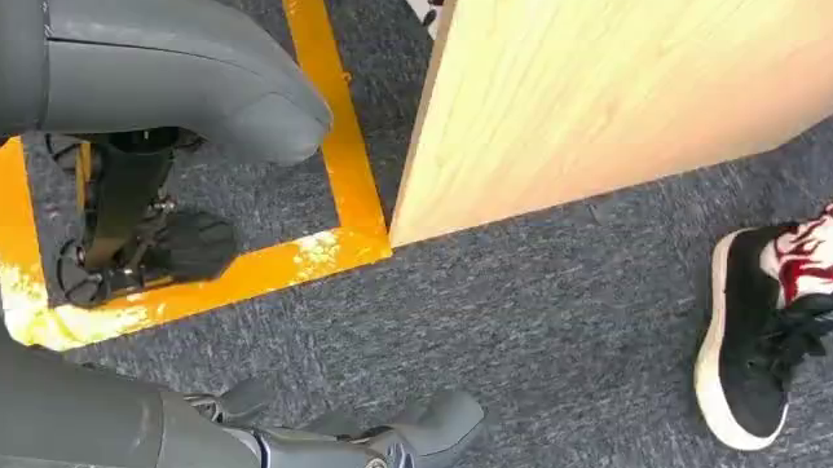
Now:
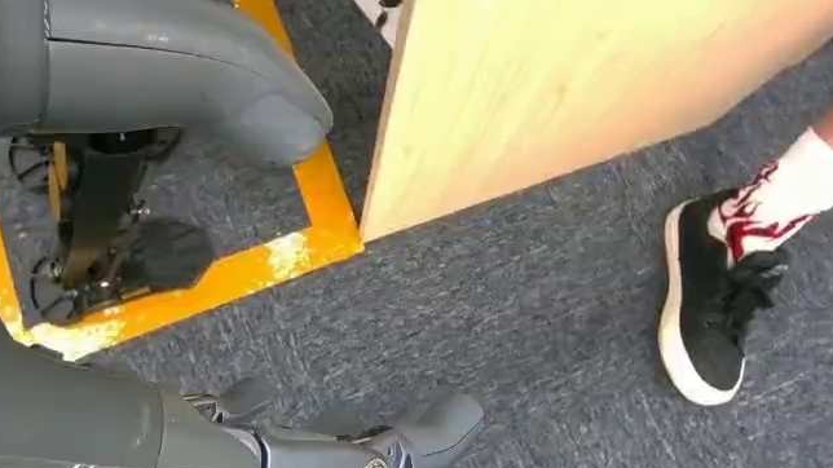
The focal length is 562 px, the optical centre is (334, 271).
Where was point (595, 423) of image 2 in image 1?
[618, 456]
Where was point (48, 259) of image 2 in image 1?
[75, 241]
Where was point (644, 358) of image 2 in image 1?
[677, 393]
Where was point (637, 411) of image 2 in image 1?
[664, 447]
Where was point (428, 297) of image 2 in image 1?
[454, 310]
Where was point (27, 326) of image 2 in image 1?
[52, 305]
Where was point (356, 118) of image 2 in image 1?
[394, 118]
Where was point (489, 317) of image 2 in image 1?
[515, 335]
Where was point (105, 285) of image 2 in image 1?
[128, 272]
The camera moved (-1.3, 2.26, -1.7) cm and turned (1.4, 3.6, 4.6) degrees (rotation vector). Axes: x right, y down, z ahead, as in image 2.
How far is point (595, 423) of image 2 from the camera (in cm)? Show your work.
In image 1: (618, 456)
Lens distortion: small
Corrected for the turn = (618, 456) rotated by (-1.4, -3.6, -4.6) degrees = (591, 444)
Shift in y = 444 - 423 = 21 px
Pixels from centre = 444 - 271 = 173 px
Depth = (focal length · move down - pixels from centre · move ahead) / shift = (562 · 2.26 - 173 · (-1.7)) / 21 = (1270.12 - (-294.1)) / 21 = 1564.22 / 21 = 74.5 cm
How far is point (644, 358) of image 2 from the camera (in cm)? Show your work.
In image 1: (677, 393)
Lens distortion: small
Corrected for the turn = (677, 393) rotated by (-1.4, -3.6, -4.6) degrees = (641, 377)
Shift in y = 377 - 358 = 19 px
Pixels from centre = 377 - 271 = 106 px
Depth = (focal length · move down - pixels from centre · move ahead) / shift = (562 · 2.26 - 106 · (-1.7)) / 19 = (1270.12 - (-180.2)) / 19 = 1450.32 / 19 = 76.3 cm
